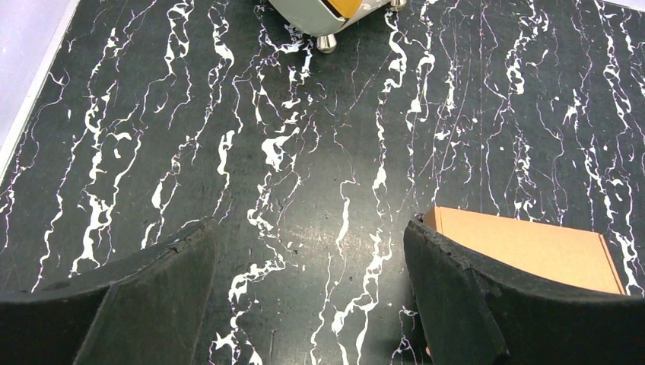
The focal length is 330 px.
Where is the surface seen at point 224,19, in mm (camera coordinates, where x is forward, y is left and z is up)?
(408, 116, 208)

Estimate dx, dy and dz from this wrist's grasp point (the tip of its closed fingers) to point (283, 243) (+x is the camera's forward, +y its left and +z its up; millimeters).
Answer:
(196, 33, -43)

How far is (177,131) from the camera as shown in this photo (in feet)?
1.186

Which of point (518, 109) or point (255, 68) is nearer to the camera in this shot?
point (255, 68)

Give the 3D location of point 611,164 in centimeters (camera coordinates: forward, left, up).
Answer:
(43.2, -39.2, 2.8)

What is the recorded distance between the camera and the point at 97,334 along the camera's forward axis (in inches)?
2.61

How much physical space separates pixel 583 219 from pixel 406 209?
231 millimetres

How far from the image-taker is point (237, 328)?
31.8 centimetres

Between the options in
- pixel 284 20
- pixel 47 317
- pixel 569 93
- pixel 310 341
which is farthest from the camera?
pixel 569 93

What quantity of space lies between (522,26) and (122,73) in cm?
54.4

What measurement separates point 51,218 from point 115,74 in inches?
6.68

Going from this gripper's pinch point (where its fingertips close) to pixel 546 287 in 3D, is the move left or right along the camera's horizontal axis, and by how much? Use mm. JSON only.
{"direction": "right", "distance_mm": 55}

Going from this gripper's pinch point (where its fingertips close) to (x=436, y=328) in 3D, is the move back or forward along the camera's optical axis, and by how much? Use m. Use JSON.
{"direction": "back", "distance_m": 0.039}

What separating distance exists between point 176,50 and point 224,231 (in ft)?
0.737

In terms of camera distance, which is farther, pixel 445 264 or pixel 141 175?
pixel 141 175

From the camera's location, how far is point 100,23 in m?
0.383

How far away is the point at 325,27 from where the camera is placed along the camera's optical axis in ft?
1.123

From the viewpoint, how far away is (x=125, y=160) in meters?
0.345

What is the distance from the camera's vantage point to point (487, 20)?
0.470 meters

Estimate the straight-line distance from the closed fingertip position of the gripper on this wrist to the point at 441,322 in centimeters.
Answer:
6.7

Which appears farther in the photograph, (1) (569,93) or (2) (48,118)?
(1) (569,93)

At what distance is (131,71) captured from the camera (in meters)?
0.373

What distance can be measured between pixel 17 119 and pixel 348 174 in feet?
1.168

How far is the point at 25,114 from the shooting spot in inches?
13.50

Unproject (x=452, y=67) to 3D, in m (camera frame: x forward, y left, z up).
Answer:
(0.438, -0.182, 0.159)

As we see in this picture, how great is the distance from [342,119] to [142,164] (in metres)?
0.228

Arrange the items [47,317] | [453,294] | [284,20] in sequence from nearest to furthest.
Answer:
[47,317], [453,294], [284,20]
